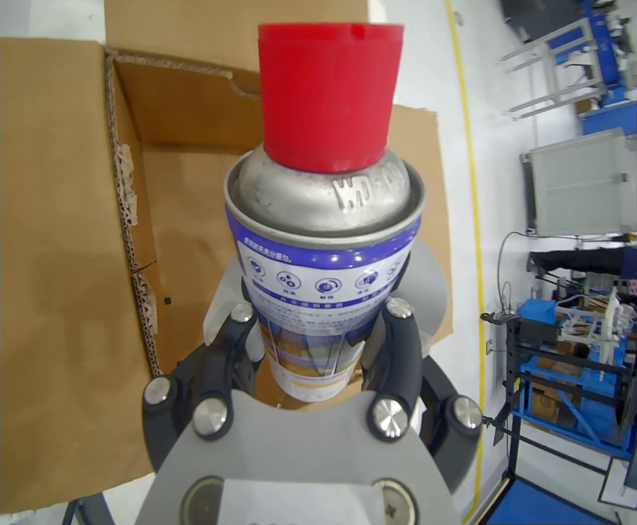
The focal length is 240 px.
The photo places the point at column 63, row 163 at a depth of 0.4 feet.
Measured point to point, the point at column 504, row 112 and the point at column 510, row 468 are 13.0 feet apart.
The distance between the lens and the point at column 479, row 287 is 6.6 feet.
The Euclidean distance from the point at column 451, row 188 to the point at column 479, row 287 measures 3.0 feet.
